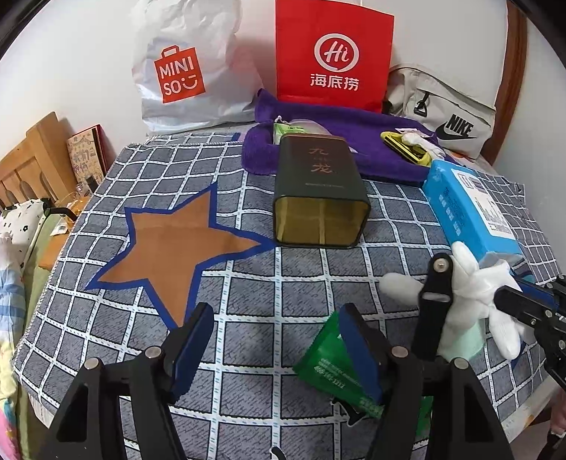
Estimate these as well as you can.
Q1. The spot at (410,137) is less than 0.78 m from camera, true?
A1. Yep.

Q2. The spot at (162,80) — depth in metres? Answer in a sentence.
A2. The spot at (162,80) lies at roughly 0.294 m from the camera.

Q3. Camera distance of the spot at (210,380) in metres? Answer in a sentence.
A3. The z-distance from the camera to the spot at (210,380) is 0.131 m.

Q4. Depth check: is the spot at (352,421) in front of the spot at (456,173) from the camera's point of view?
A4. Yep.

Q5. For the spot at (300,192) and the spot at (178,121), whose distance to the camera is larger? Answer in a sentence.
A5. Between the spot at (300,192) and the spot at (178,121), the one lying at greater depth is the spot at (178,121).

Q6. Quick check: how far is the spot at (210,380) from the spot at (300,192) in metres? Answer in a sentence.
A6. A straight line from the spot at (210,380) to the spot at (300,192) would be 0.156 m long.

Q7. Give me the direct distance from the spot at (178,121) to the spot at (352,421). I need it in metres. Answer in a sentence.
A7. Going straight from the spot at (178,121) to the spot at (352,421) covers 0.497 m.

